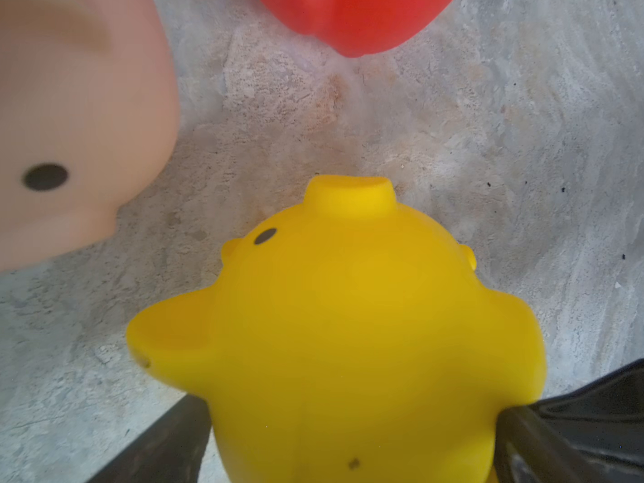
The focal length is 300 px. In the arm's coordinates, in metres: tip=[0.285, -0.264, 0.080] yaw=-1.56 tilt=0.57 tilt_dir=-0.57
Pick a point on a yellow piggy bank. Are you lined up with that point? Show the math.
Yellow piggy bank: pixel (348, 349)
Spot straight below the gripper: (346, 400)
Error right in the picture ≈ -0.007 m
Error up in the picture ≈ 0.024 m
Picture right, in the arm's axes = (cos(yaw), sin(yaw)) = (cos(-1.56), sin(-1.56)) = (0.011, -1.000)
Picture up, in the arm's axes = (-sin(yaw), cos(yaw)) = (1.000, 0.011)
Move = error right × picture right + error up × picture up = -0.007 × (0.011, -1.000) + 0.024 × (1.000, 0.011) = (0.024, 0.007) m
Goal = tip + move = (0.285, -0.264) + (0.024, 0.007) = (0.309, -0.257) m
Distance to move = √(0.024² + 0.007²) = 0.025 m
Lined up (within 0.02 m)? 0.025 ≥ 0.02, so no
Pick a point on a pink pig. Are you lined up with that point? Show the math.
Pink pig: pixel (40, 204)
Spot straight below the gripper: (346, 400)
Error right in the picture ≈ -0.070 m
Error up in the picture ≈ 0.056 m
Picture right, in the arm's axes = (cos(yaw), sin(yaw)) = (cos(-1.56), sin(-1.56)) = (0.011, -1.000)
Picture up, in the arm's axes = (-sin(yaw), cos(yaw)) = (1.000, 0.011)
Move = error right × picture right + error up × picture up = -0.070 × (0.011, -1.000) + 0.056 × (1.000, 0.011) = (0.055, 0.071) m
Goal = tip + move = (0.285, -0.264) + (0.055, 0.071) = (0.340, -0.193) m
Distance to move = √(0.055² + 0.071²) = 0.090 m
Lined up (within 0.02 m)? 0.090 ≥ 0.02, so no
